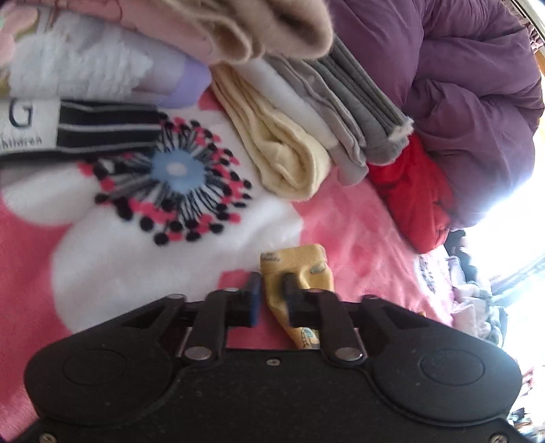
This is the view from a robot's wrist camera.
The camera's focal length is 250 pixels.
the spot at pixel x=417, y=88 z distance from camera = 48cm.
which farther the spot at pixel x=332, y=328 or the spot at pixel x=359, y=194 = The spot at pixel x=359, y=194.
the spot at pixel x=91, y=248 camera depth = 10cm.
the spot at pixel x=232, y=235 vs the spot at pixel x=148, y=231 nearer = The spot at pixel x=148, y=231.
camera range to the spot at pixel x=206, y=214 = 16cm.
